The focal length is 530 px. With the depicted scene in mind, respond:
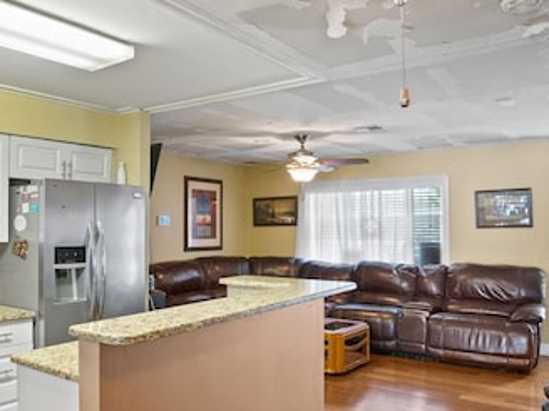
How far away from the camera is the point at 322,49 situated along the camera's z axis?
298cm

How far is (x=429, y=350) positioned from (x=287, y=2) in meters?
4.39

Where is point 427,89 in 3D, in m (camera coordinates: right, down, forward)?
(1.06, -0.80, 3.90)

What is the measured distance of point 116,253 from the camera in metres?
3.72

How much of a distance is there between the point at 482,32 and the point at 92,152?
279 centimetres

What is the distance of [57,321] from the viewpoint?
10.9ft

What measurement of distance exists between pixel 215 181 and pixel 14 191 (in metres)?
4.10

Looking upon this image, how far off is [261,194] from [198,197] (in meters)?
1.27

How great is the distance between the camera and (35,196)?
132 inches

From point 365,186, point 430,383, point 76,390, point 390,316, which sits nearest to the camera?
point 76,390

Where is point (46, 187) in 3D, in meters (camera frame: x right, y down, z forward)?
(-1.48, -0.11, 3.30)

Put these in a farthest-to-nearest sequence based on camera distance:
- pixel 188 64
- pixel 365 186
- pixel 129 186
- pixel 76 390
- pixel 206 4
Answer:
pixel 365 186 > pixel 129 186 > pixel 188 64 > pixel 206 4 > pixel 76 390

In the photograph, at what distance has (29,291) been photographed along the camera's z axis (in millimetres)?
3321

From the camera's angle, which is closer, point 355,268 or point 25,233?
point 25,233

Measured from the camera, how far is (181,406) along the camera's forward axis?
6.82 feet

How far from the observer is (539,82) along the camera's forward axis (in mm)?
3800

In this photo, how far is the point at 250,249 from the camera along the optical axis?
26.8 ft

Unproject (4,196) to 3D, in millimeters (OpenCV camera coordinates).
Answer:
(-1826, -62, 3421)

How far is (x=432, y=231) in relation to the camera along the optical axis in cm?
683

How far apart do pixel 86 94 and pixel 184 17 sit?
1.58 m

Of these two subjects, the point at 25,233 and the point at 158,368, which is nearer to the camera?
the point at 158,368

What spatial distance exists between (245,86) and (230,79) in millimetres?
199

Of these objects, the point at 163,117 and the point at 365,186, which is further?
the point at 365,186
